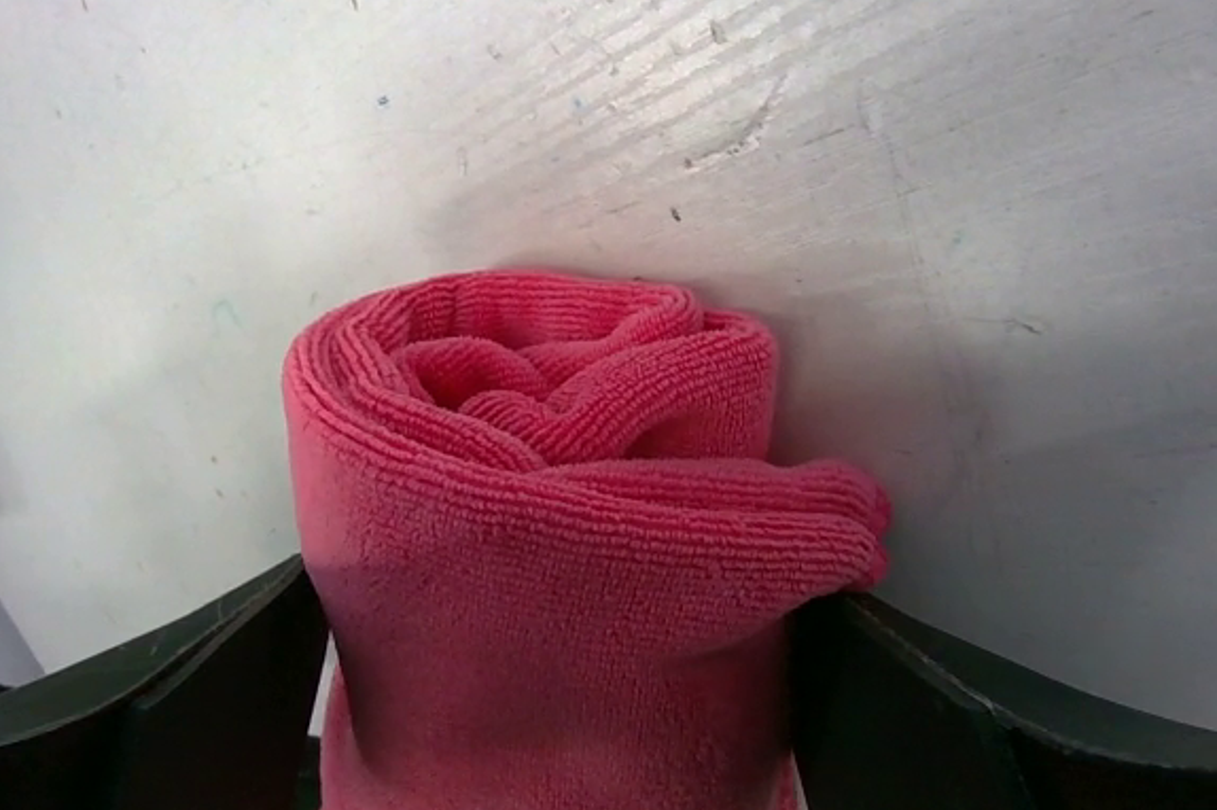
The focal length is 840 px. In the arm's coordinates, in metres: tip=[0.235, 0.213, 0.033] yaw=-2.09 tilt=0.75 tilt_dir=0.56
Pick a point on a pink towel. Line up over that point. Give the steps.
Pink towel: at (560, 550)
Going straight down, the gripper lands at: (547, 573)
Offset right in the picture ≈ 0.026 m
Offset up in the picture ≈ 0.033 m
Picture right, in the arm's axes = (cos(yaw), sin(yaw)) = (cos(-2.09), sin(-2.09)) = (-0.496, -0.868)
Picture up, in the arm's axes = (-sin(yaw), cos(yaw)) = (0.868, -0.496)
Move = offset right × picture right + offset up × picture up = 0.026 × (-0.496, -0.868) + 0.033 × (0.868, -0.496) = (0.016, -0.039) m
New position = tip + move = (0.235, 0.213) + (0.016, -0.039) = (0.251, 0.174) m
Length of the move = √(0.016² + (-0.039)²) = 0.042 m
Already lined up (within 0.02 m)? 0.042 ≥ 0.02, so no
